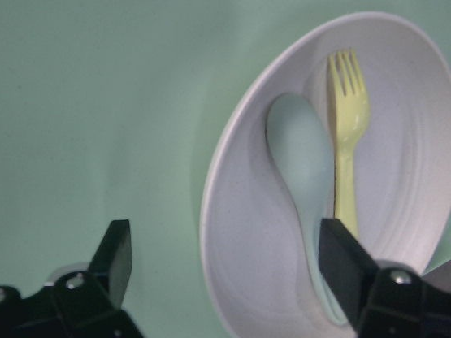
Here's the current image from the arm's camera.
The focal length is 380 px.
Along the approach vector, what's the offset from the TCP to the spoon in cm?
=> roughly 3.9 centimetres
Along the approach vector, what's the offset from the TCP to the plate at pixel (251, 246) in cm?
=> roughly 4.8 centimetres
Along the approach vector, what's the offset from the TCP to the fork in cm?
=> roughly 5.5 centimetres
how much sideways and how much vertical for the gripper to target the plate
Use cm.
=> 1.8 centimetres to the right / 3.0 centimetres down
